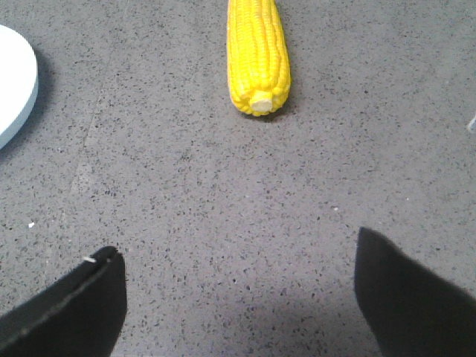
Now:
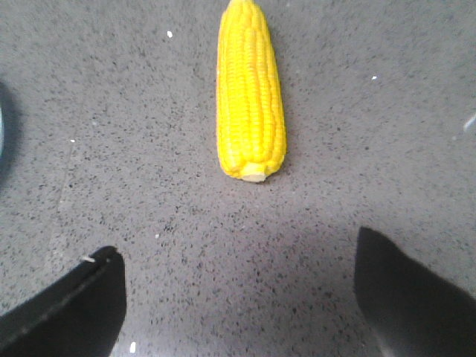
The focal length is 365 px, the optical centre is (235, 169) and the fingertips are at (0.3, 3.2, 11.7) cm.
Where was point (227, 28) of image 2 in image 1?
out of view
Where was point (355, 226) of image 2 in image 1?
[358, 153]
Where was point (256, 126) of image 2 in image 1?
[262, 57]
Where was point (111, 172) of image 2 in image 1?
[132, 115]
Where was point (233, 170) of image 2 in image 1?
[243, 98]
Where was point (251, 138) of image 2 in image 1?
[259, 67]
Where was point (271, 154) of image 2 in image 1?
[276, 80]
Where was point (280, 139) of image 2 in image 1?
[284, 69]
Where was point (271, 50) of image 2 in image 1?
[274, 6]
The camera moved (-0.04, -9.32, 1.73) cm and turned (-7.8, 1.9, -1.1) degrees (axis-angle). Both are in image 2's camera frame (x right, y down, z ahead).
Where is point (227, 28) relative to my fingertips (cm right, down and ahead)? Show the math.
In image 1: out of view, so can't triangulate
Depth ≈ 29.9 cm
Right of the camera = (x - centre x) * depth / focal length = (227 - 235) * 29.9 / 365 = -0.7 cm
Down from the camera = (y - centre y) * depth / focal length = (28 - 169) * 29.9 / 365 = -11.6 cm
Offset = (right, down, depth) - fingertips = (-0.7, -11.6, 29.9) - (0.3, 3.2, 11.7) = (-1.0, -14.8, 18.2) cm
If I closed now, would that point be between the fingertips? no
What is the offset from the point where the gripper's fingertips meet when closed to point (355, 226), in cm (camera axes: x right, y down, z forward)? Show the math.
In image 1: (358, 153)
Lens distortion: small
With the camera's turn undone = (358, 153) rotated by (7.8, -1.9, 1.1) degrees = (347, 105)
Parallax in y = 105 - 226 = -121 px
Pixels from centre = 105 - 169 = -64 px
Depth = (focal length * move down - pixels from centre * move ahead) / parallax = (365 * (-9.32) - (-64) * 1.73) / (-121) = (-3401.8 - (-110.72)) / (-121) = -3291.08 / (-121) = 27.2 cm
Right of the camera = (x - centre x) * depth / focal length = (355 - 235) * 27.2 / 365 = 8.9 cm
Down from the camera = (y - centre y) * depth / focal length = (226 - 169) * 27.2 / 365 = 4.2 cm
Offset = (right, down, depth) - fingertips = (8.9, 4.2, 27.2) - (0.3, 3.2, 11.7) = (8.6, 1.0, 15.5) cm
If I closed now, would that point be between the fingertips? no
